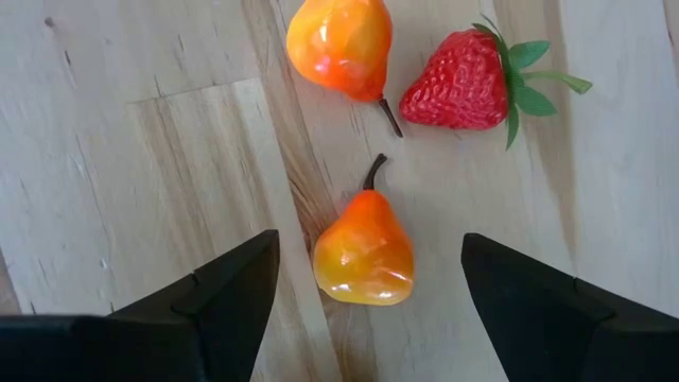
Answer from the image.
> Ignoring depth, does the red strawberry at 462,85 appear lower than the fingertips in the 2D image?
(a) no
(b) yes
a
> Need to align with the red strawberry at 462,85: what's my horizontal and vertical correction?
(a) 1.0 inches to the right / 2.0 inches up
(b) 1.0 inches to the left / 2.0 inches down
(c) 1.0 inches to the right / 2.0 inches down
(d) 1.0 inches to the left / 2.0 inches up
a
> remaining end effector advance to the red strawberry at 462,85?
0.5 inches
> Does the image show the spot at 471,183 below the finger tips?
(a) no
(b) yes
a
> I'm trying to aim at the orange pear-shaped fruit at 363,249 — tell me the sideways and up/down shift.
0.2 inches to the left / 0.3 inches up
